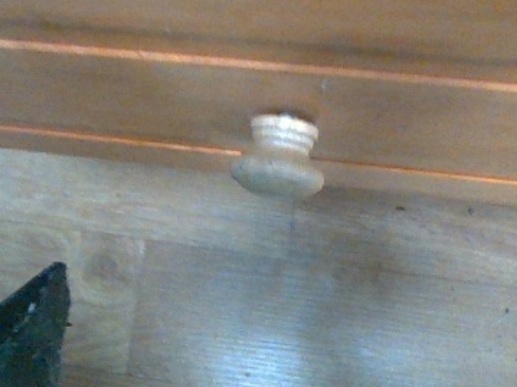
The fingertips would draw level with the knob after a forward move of 4.2 cm.
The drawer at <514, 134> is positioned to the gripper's right.
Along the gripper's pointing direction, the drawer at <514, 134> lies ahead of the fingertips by 4.6 cm.
